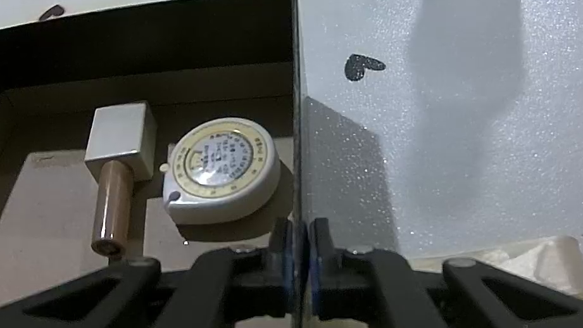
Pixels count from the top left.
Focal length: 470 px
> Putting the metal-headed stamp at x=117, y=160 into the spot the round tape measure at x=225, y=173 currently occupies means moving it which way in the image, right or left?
right
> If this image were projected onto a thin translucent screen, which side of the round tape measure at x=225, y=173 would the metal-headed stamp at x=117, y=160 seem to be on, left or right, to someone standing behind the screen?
right
